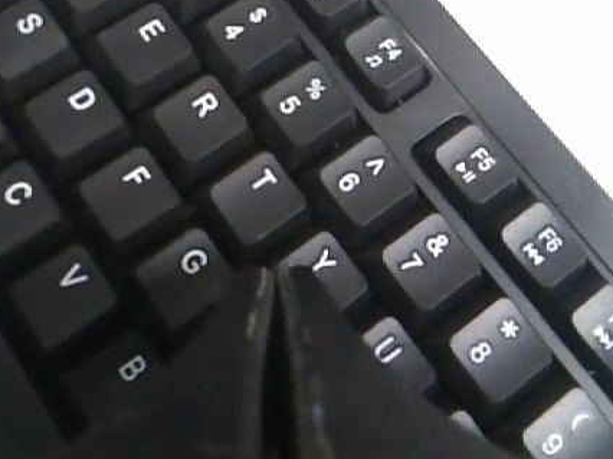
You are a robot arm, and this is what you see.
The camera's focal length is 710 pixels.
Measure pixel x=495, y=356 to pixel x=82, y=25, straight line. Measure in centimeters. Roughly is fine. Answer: 10
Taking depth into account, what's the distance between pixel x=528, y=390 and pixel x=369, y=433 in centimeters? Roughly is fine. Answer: 7
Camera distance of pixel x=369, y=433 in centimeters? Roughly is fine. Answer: 7
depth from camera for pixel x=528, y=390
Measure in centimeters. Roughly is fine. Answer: 13
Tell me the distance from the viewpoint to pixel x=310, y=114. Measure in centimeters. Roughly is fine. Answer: 14
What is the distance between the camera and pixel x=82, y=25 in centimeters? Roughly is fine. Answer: 14
